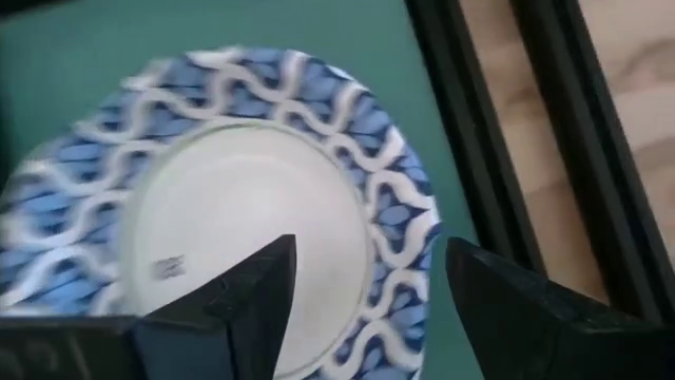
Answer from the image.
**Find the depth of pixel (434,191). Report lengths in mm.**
172 mm

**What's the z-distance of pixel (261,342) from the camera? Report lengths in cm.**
7.3 cm

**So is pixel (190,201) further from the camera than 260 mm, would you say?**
no

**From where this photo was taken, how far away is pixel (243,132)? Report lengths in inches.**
6.5 in

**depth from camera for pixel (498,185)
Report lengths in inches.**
6.5 in

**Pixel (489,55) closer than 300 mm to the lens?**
yes

